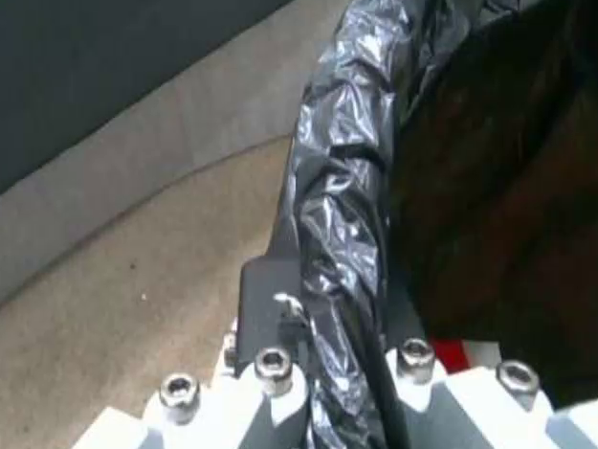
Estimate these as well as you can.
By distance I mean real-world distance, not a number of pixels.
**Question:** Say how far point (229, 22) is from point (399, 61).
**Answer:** About 10.9 in, straight-line.

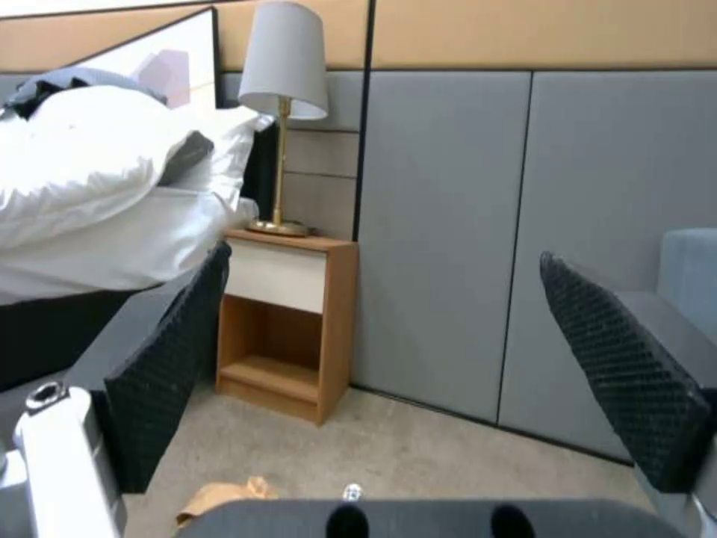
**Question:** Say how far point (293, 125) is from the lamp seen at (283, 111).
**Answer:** About 6.4 in, straight-line.

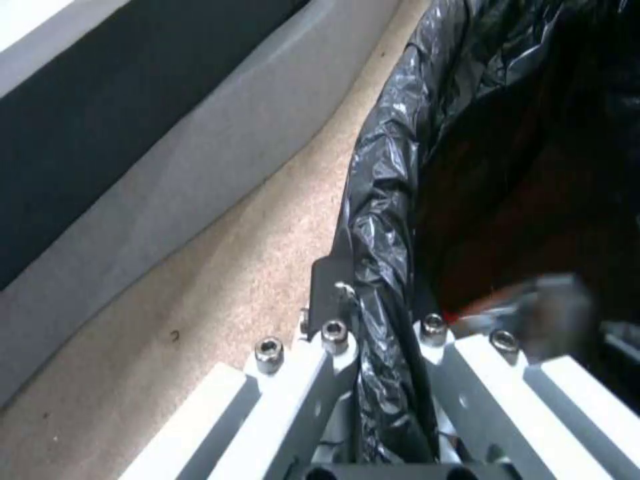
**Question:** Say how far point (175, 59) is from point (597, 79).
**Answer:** About 16.5 in, straight-line.

